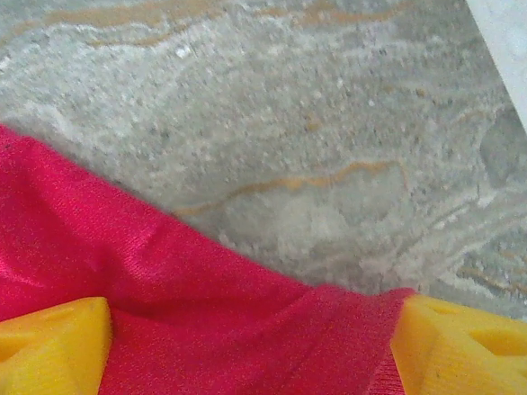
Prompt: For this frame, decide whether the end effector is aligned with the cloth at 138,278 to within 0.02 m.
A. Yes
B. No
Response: B

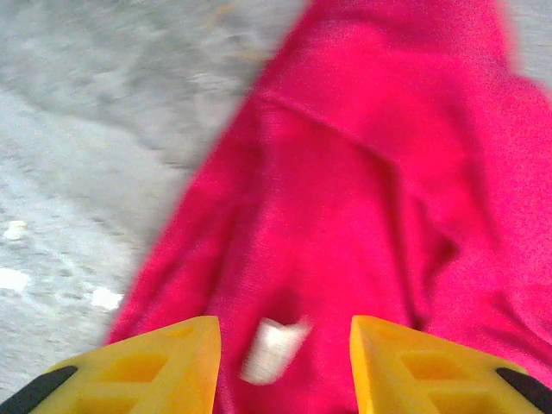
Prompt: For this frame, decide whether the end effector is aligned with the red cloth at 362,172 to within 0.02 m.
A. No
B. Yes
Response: A

